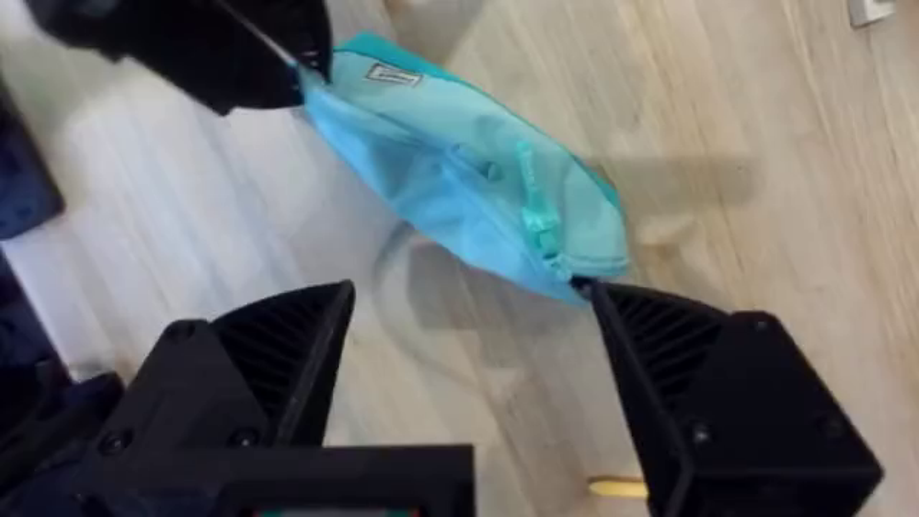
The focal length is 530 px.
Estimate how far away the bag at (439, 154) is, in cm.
29.9
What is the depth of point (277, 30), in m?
0.258
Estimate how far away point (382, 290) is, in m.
0.388
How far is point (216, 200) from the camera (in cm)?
39.2
